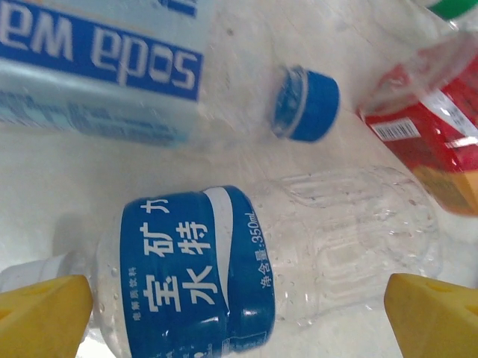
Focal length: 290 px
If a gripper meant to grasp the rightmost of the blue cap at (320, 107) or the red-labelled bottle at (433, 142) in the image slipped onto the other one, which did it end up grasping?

the blue cap

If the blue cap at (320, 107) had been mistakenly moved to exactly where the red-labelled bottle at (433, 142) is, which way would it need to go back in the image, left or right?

left

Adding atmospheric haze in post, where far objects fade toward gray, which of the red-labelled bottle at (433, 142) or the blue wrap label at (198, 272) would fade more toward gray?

the red-labelled bottle

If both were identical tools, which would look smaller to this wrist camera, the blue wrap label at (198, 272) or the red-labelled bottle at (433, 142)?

the red-labelled bottle

